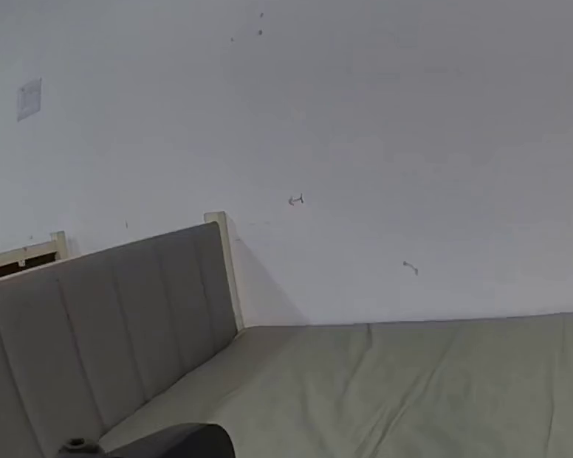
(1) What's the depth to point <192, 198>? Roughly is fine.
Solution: about 145 centimeters
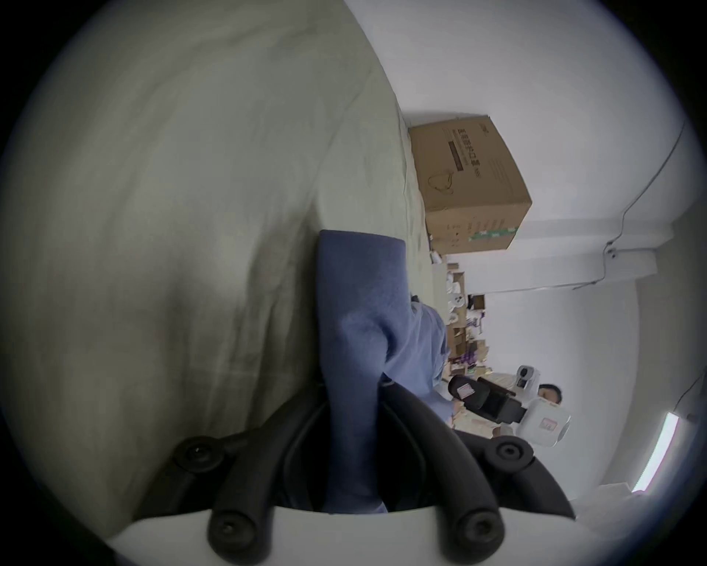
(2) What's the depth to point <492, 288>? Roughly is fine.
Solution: about 262 centimeters
